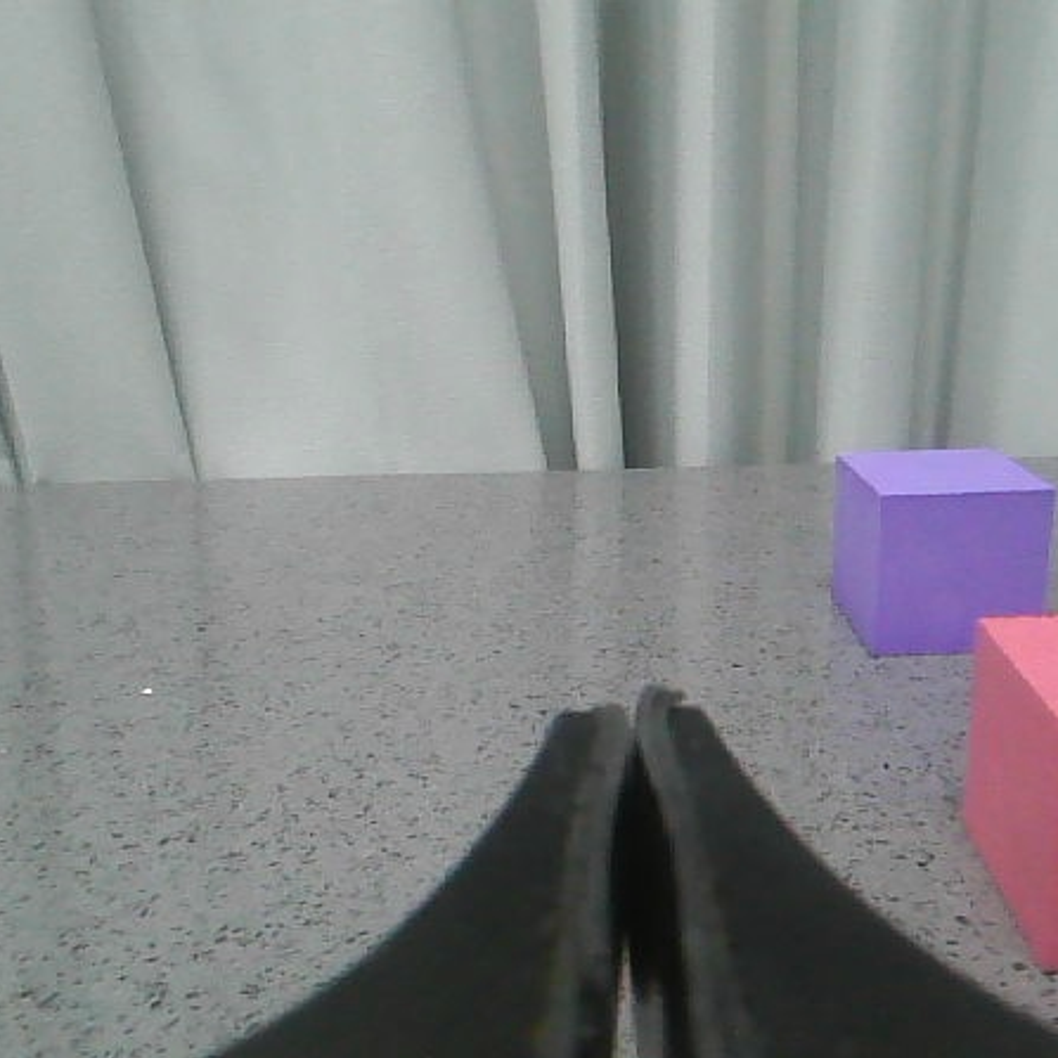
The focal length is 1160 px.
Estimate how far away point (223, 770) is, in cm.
34.4
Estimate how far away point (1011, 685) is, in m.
0.267
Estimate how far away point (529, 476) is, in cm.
65.5
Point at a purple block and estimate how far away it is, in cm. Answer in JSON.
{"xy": [943, 531], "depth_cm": 39.7}
